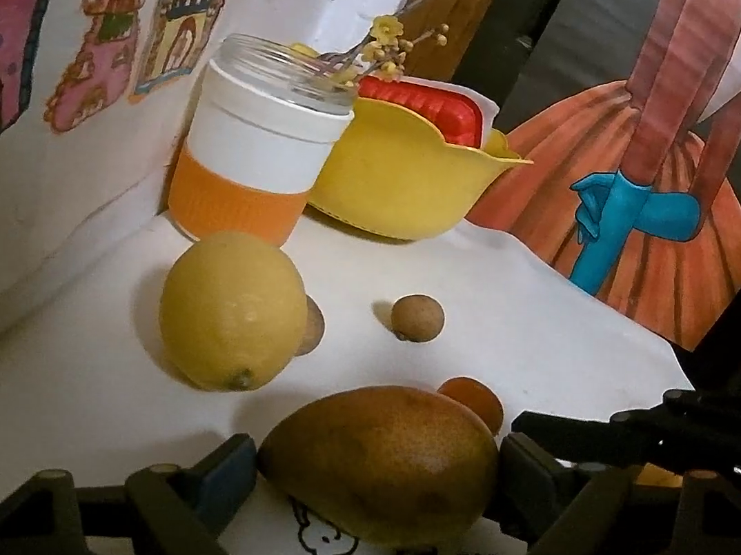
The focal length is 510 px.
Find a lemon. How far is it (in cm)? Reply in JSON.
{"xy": [233, 311], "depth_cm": 16.3}
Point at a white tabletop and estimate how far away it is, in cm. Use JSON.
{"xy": [546, 325], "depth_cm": 39.7}
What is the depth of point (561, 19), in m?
0.610
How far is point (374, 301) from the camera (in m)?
0.304
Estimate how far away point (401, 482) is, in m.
0.134
